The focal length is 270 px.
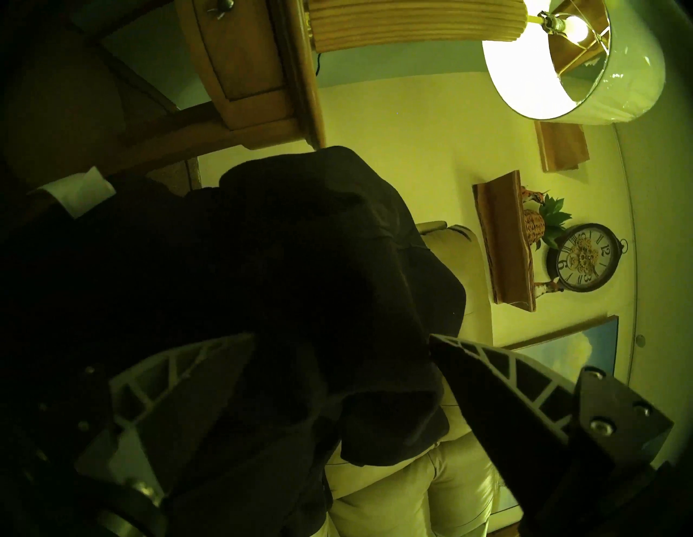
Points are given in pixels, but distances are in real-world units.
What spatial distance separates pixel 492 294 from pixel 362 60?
127.0 centimetres

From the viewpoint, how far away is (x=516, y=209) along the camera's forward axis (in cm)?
105.0

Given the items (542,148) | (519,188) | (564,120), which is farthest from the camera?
(542,148)

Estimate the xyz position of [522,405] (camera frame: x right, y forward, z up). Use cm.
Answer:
(4.8, 6.3, -3.7)

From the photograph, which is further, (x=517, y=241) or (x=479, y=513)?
(x=517, y=241)

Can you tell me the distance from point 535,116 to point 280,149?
1.051 m

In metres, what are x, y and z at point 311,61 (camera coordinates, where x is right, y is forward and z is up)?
(-0.036, 0.261, 0.223)

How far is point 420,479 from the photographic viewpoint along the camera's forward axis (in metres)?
0.741

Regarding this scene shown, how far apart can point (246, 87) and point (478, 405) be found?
37.2cm

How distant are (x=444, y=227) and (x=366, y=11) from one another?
637 mm

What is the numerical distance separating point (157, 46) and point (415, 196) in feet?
3.885

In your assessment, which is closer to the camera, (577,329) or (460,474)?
(460,474)

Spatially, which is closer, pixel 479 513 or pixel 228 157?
pixel 479 513

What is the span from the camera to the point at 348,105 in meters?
1.227

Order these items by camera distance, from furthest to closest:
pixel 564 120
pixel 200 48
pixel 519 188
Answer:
1. pixel 519 188
2. pixel 564 120
3. pixel 200 48

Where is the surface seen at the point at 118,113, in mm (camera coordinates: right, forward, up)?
(-583, 547, 396)

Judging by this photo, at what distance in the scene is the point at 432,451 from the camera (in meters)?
0.784

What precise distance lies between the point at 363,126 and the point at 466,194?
60.9 cm

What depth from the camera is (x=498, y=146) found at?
4.106 ft

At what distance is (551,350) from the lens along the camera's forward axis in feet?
4.191

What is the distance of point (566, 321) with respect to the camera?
1.311 metres

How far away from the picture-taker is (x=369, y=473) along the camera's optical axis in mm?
688

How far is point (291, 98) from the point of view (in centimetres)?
31.3
